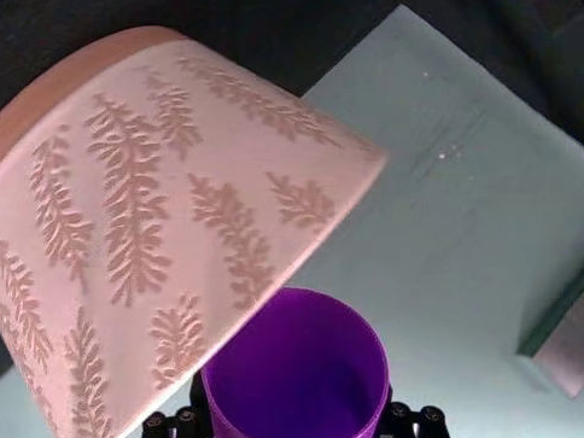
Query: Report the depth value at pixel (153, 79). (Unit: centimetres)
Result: ~11.6 cm
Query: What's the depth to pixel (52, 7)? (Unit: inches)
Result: ~3.8 in
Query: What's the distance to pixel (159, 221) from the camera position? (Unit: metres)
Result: ~0.100 m
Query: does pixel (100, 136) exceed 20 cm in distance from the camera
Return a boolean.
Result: false
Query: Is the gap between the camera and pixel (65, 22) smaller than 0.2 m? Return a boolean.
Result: true
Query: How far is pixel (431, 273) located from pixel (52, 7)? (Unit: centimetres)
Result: ~73.2 cm
